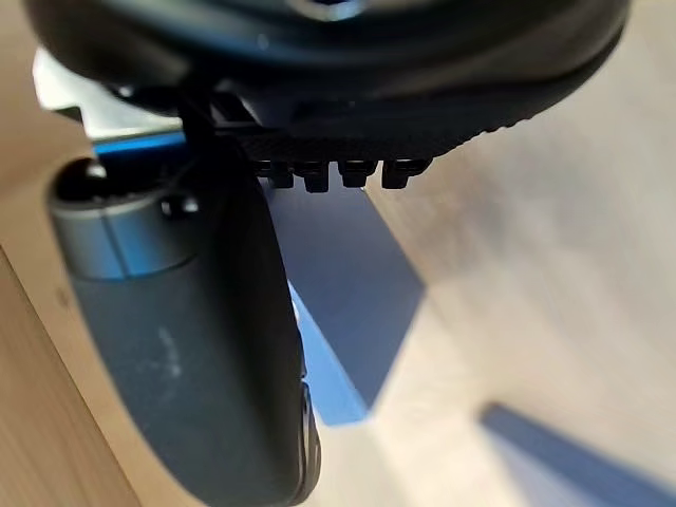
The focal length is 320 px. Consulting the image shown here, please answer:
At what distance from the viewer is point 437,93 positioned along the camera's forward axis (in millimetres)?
47

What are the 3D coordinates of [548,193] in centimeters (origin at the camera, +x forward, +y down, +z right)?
(18.4, -3.5, 11.8)

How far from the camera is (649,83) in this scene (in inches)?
5.47

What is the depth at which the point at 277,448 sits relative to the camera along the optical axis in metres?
0.07

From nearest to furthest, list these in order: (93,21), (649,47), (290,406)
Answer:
(93,21) → (290,406) → (649,47)

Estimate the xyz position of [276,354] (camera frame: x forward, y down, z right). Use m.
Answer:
(0.066, 0.020, -0.014)

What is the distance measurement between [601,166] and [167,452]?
0.694ft

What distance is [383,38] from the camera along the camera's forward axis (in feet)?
0.13

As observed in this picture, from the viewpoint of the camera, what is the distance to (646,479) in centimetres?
20.0

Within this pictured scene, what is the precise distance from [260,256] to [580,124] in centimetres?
18.1

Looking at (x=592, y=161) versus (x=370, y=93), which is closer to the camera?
(x=370, y=93)

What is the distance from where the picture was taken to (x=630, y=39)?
13.9cm

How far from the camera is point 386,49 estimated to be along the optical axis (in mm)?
40

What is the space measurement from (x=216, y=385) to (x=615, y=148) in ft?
0.65

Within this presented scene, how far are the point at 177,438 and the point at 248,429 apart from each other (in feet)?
0.05

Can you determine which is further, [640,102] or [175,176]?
[640,102]

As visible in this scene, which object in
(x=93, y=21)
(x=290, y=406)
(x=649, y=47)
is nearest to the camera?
(x=93, y=21)

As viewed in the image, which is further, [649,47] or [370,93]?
[649,47]

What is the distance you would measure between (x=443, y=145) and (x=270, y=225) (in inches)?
1.59

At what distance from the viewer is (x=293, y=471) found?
8.0 cm

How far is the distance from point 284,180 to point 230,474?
0.09 m

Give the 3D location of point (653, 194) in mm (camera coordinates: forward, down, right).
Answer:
(154, -29, 150)

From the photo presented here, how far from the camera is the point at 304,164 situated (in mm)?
95
